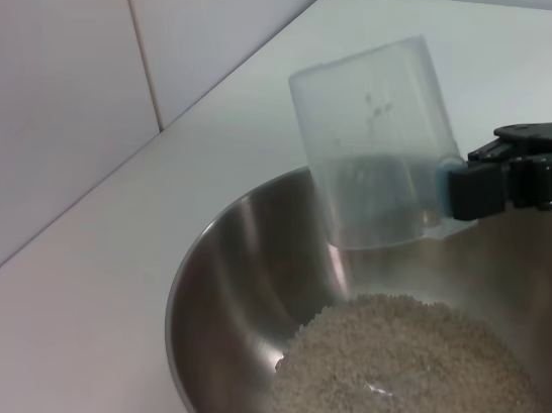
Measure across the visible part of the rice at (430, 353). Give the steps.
Real size ≈ 12.8 cm
Endpoints: (286, 353), (511, 353)
Size in the image = 511 - 286 = 225 px
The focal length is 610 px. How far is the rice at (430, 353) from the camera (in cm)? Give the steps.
Distance = focal length · real size / size in the image = 610 · 12.8 / 225 = 34.7 cm
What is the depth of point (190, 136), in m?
0.573
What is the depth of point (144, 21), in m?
0.533
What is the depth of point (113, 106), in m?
0.519
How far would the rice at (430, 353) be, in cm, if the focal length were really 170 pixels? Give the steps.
Distance = focal length · real size / size in the image = 170 · 12.8 / 225 = 9.7 cm
